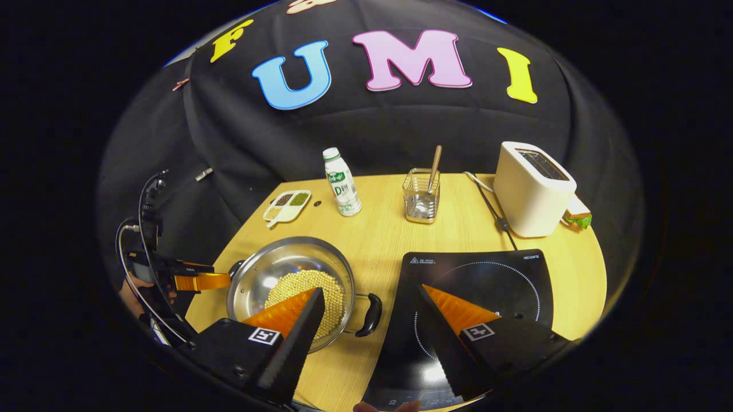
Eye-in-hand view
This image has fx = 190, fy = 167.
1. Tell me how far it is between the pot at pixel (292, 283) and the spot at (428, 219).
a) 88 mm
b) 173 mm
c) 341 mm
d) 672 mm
c
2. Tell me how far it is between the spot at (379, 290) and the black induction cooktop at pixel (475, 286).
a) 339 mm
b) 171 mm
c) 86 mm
b
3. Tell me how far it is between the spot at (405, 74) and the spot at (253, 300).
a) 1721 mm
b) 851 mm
b
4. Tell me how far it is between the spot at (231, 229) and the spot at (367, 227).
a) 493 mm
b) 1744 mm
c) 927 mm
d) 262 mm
c
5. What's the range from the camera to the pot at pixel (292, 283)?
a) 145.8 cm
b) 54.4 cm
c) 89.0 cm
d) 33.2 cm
d
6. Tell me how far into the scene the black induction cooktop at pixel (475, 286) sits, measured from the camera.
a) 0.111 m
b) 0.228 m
b
